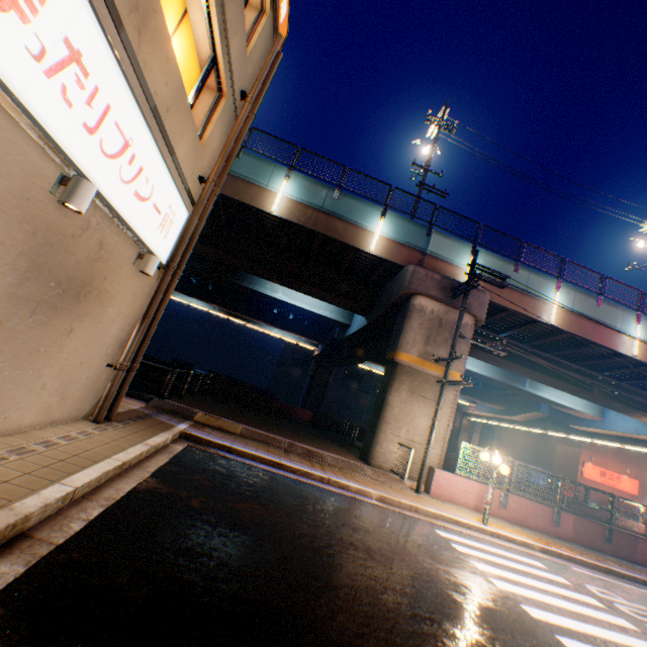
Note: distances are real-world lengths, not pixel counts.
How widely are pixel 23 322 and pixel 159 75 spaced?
4476mm

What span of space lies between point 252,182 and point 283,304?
10883 mm

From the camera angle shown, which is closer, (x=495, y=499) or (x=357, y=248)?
(x=495, y=499)

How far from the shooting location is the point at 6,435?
489 cm

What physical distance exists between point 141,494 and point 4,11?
5.74 m

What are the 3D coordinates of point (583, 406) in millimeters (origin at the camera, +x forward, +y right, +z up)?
(26156, 21048, -6743)

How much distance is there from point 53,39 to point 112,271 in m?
3.63

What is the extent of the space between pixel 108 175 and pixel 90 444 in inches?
177

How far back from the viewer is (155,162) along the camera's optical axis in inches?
227

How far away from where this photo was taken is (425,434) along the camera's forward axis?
45.4 feet

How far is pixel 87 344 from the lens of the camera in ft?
20.3

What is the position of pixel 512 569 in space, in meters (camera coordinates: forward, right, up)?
(7.49, 4.36, -5.70)

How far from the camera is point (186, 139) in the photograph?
7012mm

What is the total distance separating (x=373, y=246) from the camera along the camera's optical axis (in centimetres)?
1559

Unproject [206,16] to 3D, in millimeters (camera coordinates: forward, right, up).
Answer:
(6430, -2321, 6098)

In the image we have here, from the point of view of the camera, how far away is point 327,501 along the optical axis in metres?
7.78

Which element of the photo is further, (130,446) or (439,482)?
(439,482)

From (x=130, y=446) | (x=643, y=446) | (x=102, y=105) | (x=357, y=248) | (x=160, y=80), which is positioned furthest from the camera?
(x=643, y=446)

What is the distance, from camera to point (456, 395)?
14.8m

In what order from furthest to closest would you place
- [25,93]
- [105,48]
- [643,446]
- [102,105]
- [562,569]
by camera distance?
[643,446], [562,569], [102,105], [105,48], [25,93]

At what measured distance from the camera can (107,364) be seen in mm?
7176

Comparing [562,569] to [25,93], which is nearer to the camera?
[25,93]

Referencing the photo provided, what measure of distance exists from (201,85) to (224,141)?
2.04 meters
